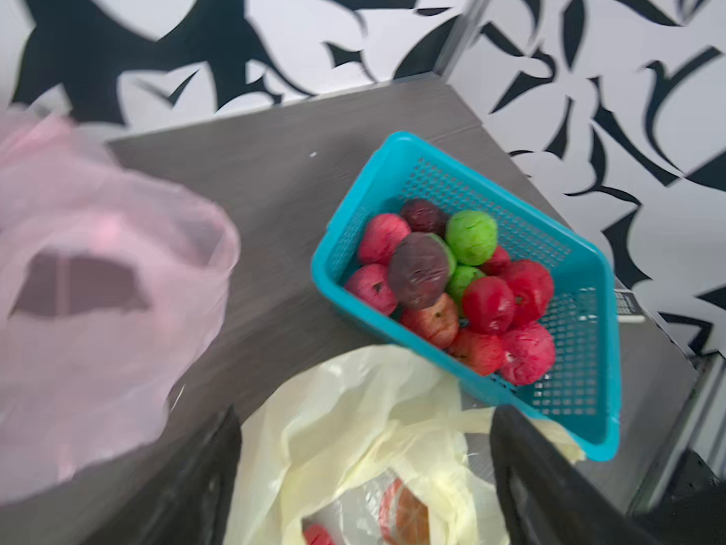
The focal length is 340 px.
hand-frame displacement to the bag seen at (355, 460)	0.1 centimetres left / 15.7 centimetres down / 8.8 centimetres forward
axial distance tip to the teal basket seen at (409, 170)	42.6 centimetres
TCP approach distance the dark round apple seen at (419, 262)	25.3 centimetres
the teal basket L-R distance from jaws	7.9 centimetres right
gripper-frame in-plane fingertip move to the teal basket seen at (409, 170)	7.9 centimetres right / 6.1 centimetres down
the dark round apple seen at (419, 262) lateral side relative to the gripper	right
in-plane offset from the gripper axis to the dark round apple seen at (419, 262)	6.8 centimetres right / 10.2 centimetres down
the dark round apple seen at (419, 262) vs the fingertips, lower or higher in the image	higher
